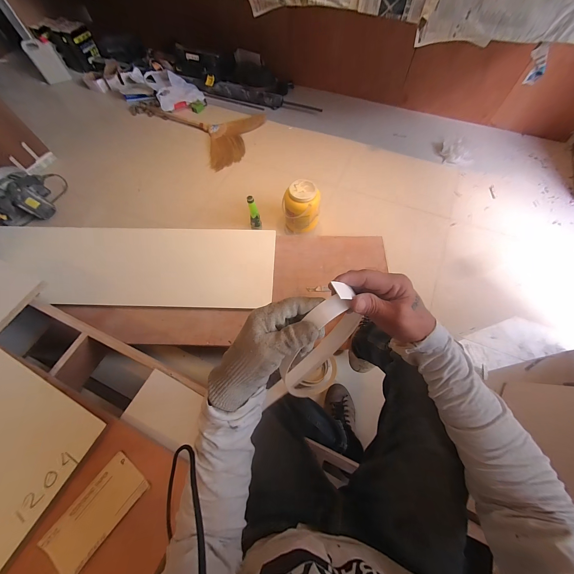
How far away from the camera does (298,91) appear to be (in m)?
1.807

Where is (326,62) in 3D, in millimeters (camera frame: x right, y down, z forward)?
(272, -1527, 1678)

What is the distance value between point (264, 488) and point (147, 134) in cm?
199.9

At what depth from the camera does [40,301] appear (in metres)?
0.776

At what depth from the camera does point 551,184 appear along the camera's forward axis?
136.1 centimetres

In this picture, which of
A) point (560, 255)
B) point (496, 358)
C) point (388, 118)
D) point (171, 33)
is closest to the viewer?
point (496, 358)

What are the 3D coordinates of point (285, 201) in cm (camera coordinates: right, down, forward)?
(-0.6, -38.4, 110.6)

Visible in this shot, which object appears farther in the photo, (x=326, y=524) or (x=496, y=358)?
(x=496, y=358)

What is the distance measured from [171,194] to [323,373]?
1.284m

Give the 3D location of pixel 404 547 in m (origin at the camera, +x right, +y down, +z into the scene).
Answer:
(0.164, 0.362, 0.344)

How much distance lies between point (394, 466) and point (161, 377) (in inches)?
22.10

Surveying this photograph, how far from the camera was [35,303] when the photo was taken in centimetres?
75.7

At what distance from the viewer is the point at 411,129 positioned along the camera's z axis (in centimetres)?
151.6

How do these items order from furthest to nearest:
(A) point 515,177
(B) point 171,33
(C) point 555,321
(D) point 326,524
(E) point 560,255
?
1. (B) point 171,33
2. (A) point 515,177
3. (E) point 560,255
4. (C) point 555,321
5. (D) point 326,524

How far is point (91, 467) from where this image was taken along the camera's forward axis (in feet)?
1.727

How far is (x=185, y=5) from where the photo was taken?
61.55 inches

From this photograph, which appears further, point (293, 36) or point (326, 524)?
point (293, 36)

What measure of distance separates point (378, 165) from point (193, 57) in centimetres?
140.2

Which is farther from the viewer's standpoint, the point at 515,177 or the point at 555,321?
the point at 515,177

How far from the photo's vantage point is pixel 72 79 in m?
1.838

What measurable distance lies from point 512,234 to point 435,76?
107.0 centimetres

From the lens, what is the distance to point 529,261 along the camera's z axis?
122.1 cm

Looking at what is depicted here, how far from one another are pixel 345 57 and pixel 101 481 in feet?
7.698
